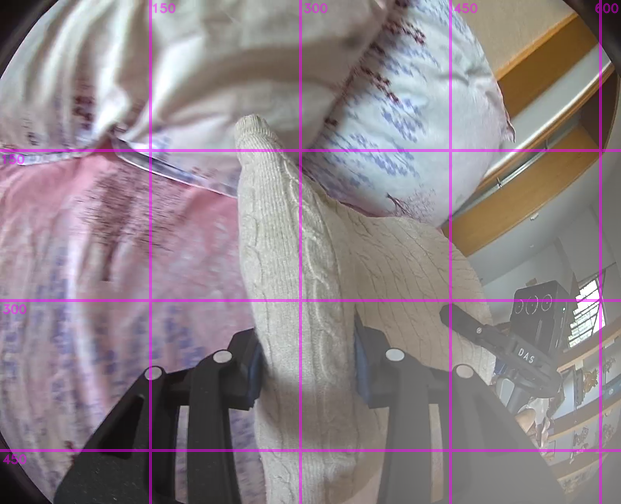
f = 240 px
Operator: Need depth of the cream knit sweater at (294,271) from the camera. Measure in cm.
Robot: 9.6 centimetres
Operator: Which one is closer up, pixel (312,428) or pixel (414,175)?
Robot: pixel (312,428)
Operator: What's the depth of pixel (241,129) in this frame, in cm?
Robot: 15.5 centimetres
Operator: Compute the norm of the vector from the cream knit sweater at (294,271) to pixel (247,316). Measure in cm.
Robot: 10.7 centimetres
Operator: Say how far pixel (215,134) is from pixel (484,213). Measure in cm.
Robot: 183.1 centimetres
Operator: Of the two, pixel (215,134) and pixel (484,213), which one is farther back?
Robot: pixel (484,213)
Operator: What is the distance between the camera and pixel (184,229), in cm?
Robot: 18.9 centimetres
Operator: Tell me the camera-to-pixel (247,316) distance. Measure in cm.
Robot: 18.3 centimetres
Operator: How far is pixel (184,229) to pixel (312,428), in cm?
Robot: 18.4 centimetres
